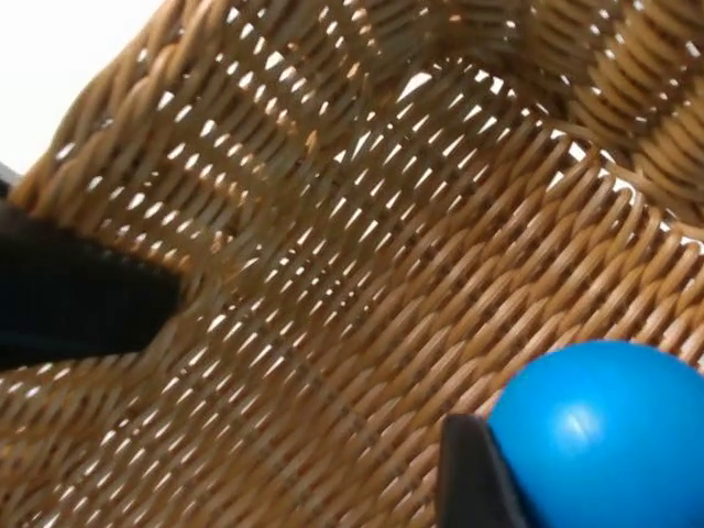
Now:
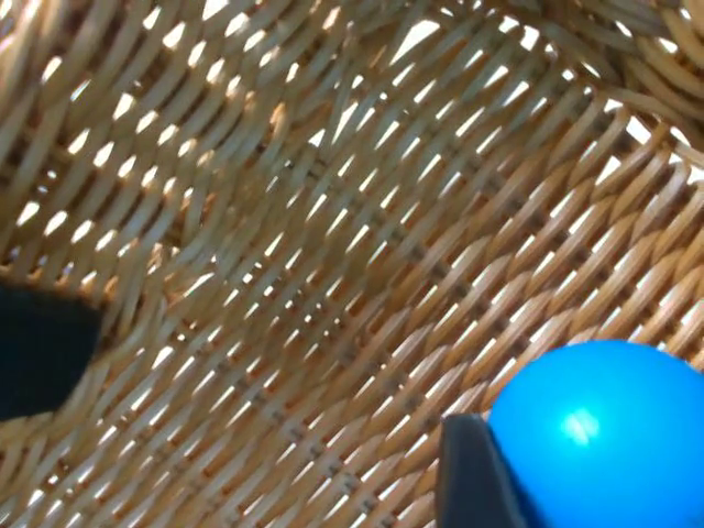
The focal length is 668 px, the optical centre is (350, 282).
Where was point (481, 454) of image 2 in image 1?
on the gripper
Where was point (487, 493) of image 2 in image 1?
on the gripper
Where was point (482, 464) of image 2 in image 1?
on the gripper
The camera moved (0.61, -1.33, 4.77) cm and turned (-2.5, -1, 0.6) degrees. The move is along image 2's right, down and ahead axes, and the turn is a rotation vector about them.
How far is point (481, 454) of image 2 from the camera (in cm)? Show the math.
Same point in image 1: it moves with the camera, so can't triangulate
Depth: about 9.9 cm
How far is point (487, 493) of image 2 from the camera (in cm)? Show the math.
Same point in image 1: it moves with the camera, so can't triangulate
Depth: about 8.8 cm
